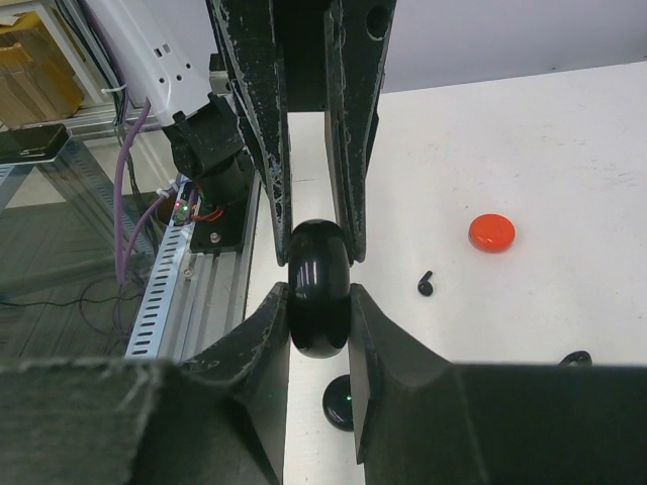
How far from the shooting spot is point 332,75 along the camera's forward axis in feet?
0.423

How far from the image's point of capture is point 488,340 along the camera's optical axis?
0.383 meters

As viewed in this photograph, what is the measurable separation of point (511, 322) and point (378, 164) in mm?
286

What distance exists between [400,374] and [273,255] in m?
0.427

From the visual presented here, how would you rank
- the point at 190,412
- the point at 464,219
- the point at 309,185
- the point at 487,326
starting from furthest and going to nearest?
the point at 309,185
the point at 464,219
the point at 487,326
the point at 190,412

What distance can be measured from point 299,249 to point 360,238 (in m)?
0.025

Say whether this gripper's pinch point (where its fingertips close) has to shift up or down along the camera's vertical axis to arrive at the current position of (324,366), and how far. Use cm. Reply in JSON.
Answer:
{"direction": "down", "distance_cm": 10.2}

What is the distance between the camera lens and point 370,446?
84mm

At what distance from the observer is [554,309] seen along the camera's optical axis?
0.394 m

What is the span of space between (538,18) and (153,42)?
64.4 cm

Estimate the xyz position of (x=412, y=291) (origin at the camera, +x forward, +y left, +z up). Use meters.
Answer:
(0.428, -0.096, -0.050)

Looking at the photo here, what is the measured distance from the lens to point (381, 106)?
66.4 centimetres

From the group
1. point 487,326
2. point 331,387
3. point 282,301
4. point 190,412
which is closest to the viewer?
point 190,412

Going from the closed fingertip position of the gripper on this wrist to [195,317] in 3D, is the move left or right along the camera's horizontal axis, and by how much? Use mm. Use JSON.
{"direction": "left", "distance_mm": 145}

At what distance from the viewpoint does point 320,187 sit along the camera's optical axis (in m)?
0.554

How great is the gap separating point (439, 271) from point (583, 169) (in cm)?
25.9

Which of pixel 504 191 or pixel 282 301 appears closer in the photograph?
pixel 282 301

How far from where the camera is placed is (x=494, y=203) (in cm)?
49.4

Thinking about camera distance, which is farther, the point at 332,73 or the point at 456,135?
the point at 456,135

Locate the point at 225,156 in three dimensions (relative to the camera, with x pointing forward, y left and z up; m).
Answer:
(0.479, 0.121, 0.109)

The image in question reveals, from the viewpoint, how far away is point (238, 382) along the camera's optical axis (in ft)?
0.198

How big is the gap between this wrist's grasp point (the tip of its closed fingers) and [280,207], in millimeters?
36

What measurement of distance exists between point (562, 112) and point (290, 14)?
0.599 metres

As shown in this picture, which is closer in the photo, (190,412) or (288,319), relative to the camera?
(190,412)

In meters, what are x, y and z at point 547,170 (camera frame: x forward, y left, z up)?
(0.520, -0.296, 0.100)

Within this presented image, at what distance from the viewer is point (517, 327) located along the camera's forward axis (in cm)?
38.6

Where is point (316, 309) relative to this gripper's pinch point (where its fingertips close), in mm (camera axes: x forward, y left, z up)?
(-28, 1, -2)
